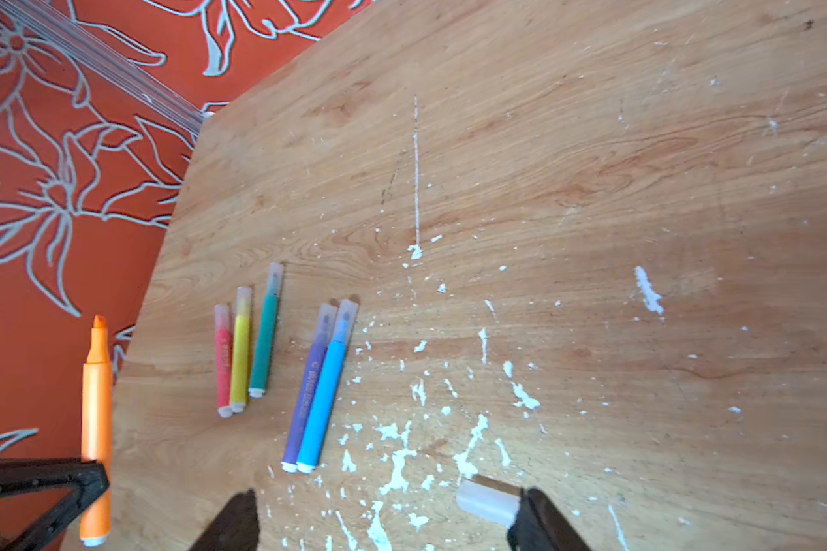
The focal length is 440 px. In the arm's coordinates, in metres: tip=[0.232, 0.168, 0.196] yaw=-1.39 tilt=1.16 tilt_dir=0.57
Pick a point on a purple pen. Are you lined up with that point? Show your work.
Purple pen: pixel (326, 319)
Where the gripper would land if it went straight down: (628, 526)
Offset right in the image ≈ -0.213 m
Offset up in the image ≈ 0.161 m
Image right, in the arm's axes = (cos(yaw), sin(yaw)) = (cos(-1.39), sin(-1.39)) = (0.180, -0.984)
Image up, in the arm's axes = (-sin(yaw), cos(yaw)) = (0.984, 0.180)
Move = offset right × image right + offset up × image up = -0.213 × (0.180, -0.984) + 0.161 × (0.984, 0.180) = (0.120, 0.239) m
Goal = tip + move = (0.232, 0.168) + (0.120, 0.239) = (0.352, 0.407) m
Distance to move = √(0.120² + 0.239²) = 0.267 m
Lined up (within 0.02 m)? 0.267 ≥ 0.02, so no
